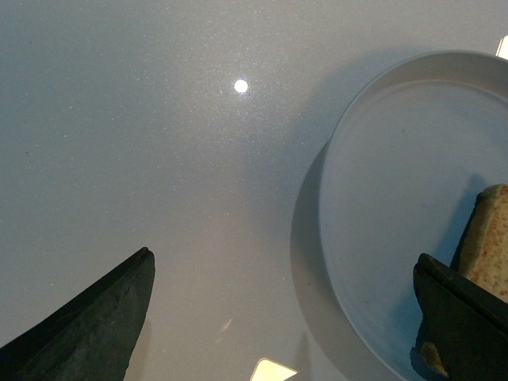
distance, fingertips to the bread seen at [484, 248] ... 14 centimeters.
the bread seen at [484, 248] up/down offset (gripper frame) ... 4 centimeters down.
